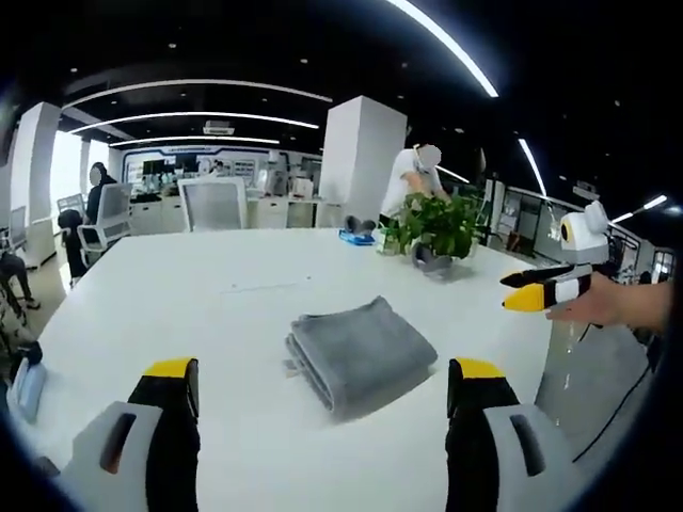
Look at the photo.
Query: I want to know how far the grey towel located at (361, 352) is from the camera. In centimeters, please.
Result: 30.2cm.
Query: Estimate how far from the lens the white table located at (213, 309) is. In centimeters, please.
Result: 39.5cm.
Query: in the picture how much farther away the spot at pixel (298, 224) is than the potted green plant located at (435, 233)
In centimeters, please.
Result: 337.8cm.
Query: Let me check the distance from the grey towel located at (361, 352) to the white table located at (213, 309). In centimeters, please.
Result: 29.0cm.
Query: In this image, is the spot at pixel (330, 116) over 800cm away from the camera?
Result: No.
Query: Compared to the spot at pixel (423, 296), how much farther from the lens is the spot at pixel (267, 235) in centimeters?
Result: 43.2cm.
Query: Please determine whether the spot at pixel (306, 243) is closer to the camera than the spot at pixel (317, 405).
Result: No.
